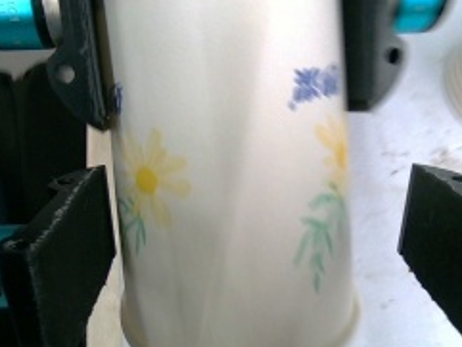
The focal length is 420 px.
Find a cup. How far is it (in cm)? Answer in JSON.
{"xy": [231, 127], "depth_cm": 7.0}
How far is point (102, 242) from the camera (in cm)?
9.8
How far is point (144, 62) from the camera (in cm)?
7.4
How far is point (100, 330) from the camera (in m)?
0.182
